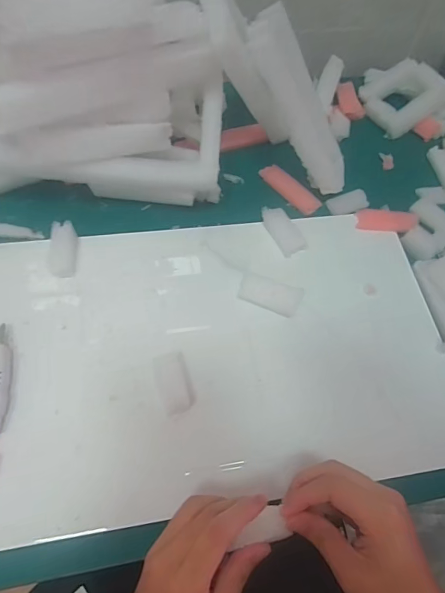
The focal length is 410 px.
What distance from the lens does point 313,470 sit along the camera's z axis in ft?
1.053

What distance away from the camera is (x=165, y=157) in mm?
456

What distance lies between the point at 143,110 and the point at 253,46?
0.129 metres

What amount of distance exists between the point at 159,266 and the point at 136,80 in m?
0.193

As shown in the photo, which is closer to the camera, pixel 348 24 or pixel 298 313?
pixel 298 313

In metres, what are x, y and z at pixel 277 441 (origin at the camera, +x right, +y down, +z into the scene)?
(0.052, 0.137, 0.393)

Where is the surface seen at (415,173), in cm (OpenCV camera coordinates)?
(26.8, -17.2, 56.5)

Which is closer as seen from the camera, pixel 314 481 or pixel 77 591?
pixel 314 481

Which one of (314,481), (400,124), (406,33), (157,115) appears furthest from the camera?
(406,33)

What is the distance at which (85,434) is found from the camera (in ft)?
1.264

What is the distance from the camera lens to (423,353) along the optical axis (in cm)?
43.8

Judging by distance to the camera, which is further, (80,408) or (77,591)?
(77,591)

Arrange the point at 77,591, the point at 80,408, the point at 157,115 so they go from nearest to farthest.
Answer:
the point at 80,408
the point at 157,115
the point at 77,591

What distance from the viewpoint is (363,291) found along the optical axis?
1.535 feet

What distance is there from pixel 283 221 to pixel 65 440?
325 millimetres

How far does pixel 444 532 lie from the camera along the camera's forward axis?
3.487 feet

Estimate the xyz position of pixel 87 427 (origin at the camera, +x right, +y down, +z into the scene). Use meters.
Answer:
(-0.125, 0.121, 0.388)

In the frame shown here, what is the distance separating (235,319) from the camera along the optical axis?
0.443 metres

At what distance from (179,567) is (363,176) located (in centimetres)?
49.9

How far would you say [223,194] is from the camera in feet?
1.731

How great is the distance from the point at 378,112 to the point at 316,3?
183mm

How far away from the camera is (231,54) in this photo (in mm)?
407

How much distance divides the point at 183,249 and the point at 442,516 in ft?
3.502
